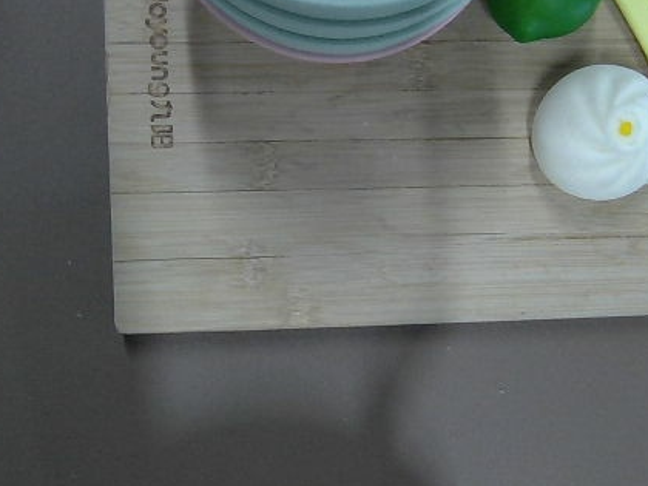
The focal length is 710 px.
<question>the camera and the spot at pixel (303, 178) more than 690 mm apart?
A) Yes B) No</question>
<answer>B)</answer>
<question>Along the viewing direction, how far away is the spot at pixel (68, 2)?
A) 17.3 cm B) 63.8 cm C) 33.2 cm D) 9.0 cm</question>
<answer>C)</answer>
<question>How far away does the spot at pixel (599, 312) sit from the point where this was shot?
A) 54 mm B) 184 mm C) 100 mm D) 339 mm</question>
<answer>D)</answer>
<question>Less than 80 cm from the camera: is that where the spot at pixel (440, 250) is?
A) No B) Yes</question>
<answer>B)</answer>
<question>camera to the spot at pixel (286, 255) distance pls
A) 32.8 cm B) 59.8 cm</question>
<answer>A)</answer>
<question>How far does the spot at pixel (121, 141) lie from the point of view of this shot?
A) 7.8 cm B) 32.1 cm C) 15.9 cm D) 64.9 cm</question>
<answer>B)</answer>
